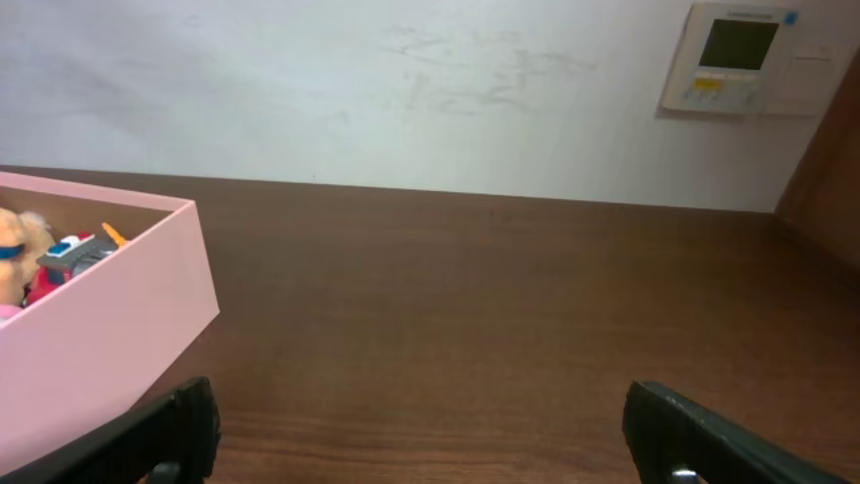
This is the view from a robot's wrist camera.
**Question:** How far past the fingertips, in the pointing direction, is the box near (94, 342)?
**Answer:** ~125 mm

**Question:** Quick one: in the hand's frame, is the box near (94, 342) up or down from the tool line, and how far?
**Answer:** 82 mm down

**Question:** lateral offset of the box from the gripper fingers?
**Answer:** 188 mm left

